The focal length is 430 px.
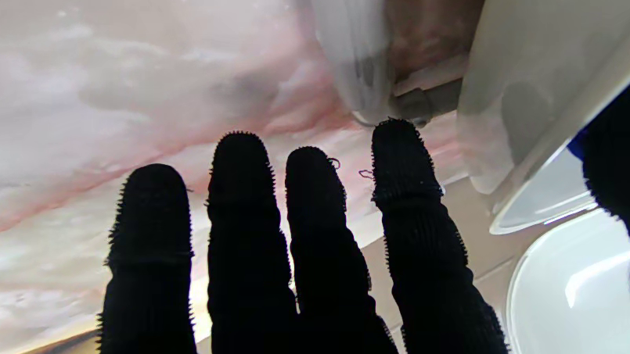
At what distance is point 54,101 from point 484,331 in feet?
0.42

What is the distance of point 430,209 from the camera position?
10.6cm

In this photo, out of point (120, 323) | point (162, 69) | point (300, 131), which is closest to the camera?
point (120, 323)

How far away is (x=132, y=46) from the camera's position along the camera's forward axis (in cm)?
11.7

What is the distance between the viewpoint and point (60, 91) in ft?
0.41

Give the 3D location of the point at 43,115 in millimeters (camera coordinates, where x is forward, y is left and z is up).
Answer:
(131, 80, 19)

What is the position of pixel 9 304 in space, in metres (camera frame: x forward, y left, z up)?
(0.260, 0.176, -0.073)

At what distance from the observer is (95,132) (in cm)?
14.5

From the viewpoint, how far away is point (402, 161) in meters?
0.11

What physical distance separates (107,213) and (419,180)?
5.87 inches

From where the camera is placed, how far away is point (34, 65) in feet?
0.37

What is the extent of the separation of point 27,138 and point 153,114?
1.49 inches

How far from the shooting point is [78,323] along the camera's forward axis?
1.104 ft

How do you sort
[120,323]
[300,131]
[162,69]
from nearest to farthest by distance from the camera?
1. [120,323]
2. [162,69]
3. [300,131]

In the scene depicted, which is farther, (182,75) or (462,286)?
(182,75)

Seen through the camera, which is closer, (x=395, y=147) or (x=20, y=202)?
(x=395, y=147)

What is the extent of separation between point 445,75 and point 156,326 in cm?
14.6

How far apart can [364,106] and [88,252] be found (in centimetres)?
16.2

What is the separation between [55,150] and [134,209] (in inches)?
2.42

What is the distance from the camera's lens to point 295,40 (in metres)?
0.14

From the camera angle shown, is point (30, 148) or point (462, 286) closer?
point (462, 286)

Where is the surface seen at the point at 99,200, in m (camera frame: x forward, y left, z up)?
(0.185, 0.090, -0.010)

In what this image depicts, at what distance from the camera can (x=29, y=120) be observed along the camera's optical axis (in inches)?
5.15
